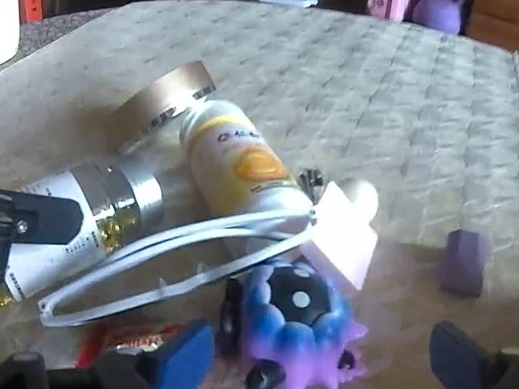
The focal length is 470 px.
Q1. Starting at the camera, which would the arm touch after the longer straight move, the purple spiky toy or the small purple block at pixel (466,262)?
A1. the small purple block

Q2. Is the sign of range_to(the purple spiky toy) minus range_to(the small purple block at pixel (466,262)) negative or positive?
A2. negative

Q3. To push the small purple block at pixel (466,262) aside, should the gripper travel along the left or right part of the frame?
A3. right

Q4. If you tore the picture into two strips with a vertical tear separating the small purple block at pixel (466,262) from the purple spiky toy, which strip would the small purple block at pixel (466,262) be on, the right or left strip?
A4. right

